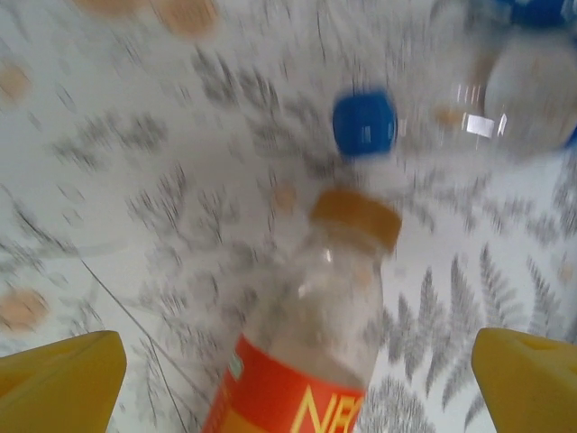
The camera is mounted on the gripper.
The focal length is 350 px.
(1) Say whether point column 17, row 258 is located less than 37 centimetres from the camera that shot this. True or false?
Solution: True.
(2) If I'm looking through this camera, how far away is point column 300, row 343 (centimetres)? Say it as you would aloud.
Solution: Eighteen centimetres.
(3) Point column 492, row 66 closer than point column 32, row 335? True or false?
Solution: False.
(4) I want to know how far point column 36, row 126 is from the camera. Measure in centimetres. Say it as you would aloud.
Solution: Sixteen centimetres.
